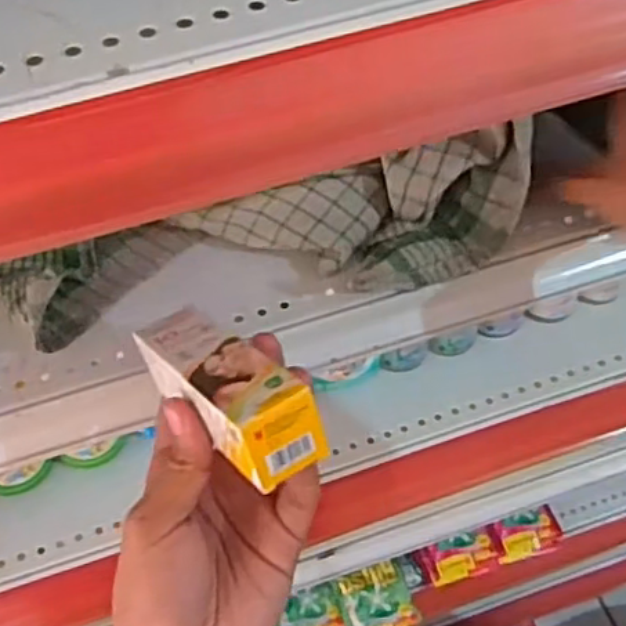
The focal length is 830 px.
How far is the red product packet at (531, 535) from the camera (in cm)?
87.3
